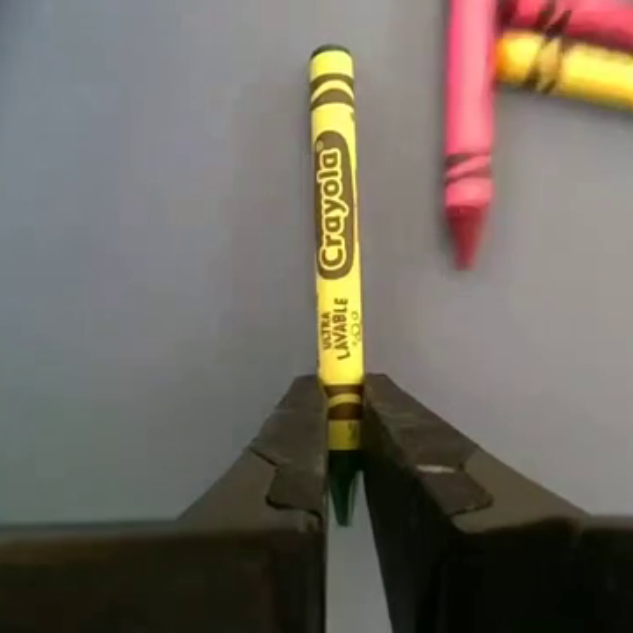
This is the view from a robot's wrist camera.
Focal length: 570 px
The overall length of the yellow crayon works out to 90 mm.
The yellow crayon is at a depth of 105 mm.
